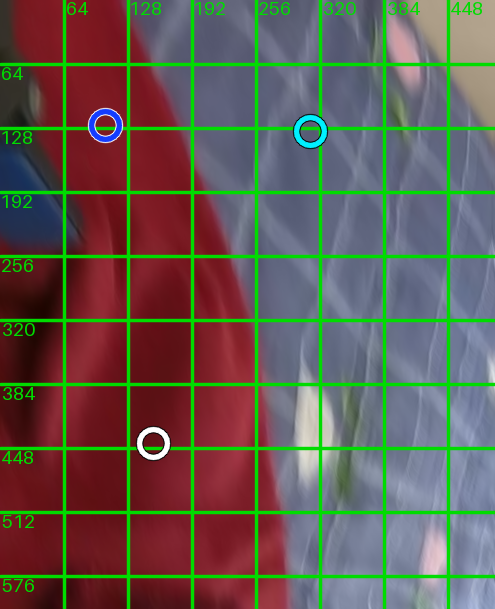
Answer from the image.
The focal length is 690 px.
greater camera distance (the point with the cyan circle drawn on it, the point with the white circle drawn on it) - the point with the cyan circle drawn on it
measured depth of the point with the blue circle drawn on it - 0.220 m
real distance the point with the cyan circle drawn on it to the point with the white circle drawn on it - 0.167 m
